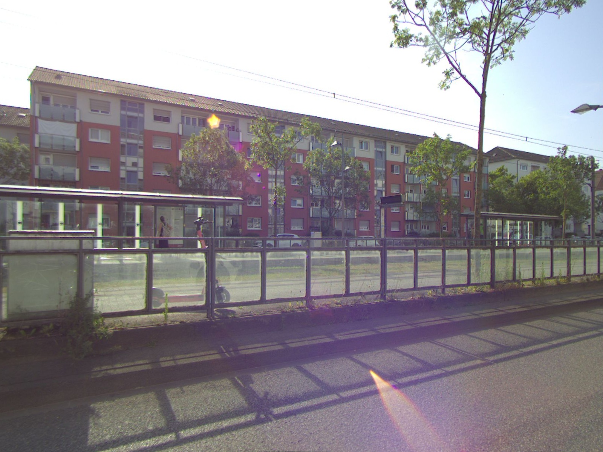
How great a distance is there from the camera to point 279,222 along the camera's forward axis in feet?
147

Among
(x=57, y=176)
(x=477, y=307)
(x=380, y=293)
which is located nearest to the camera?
(x=380, y=293)

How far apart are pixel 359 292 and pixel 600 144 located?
29.3ft

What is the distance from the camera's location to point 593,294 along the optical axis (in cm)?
807

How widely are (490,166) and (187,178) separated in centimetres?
6300

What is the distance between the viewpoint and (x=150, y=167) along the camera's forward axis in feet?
122

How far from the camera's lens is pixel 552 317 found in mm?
6388

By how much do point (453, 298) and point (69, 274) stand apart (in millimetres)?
5923

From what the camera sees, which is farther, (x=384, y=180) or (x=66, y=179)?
(x=384, y=180)

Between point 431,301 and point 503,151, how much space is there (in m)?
75.8

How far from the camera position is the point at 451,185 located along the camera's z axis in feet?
204

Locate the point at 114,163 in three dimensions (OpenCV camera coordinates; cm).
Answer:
(-1807, -579, 3546)

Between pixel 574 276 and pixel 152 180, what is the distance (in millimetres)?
35929

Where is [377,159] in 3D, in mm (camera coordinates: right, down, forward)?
(11054, -9242, 54207)

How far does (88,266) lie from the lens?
4.04m

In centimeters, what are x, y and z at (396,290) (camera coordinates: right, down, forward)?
(165, 109, 653)

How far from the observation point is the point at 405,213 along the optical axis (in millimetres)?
54518

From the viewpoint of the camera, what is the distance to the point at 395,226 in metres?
53.9

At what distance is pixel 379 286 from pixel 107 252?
3940mm

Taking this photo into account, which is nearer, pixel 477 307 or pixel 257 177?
pixel 477 307

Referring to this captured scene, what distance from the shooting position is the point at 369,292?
632 centimetres

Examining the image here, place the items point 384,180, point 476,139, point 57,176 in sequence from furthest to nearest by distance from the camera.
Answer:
point 384,180, point 57,176, point 476,139

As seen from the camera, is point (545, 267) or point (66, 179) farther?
point (66, 179)
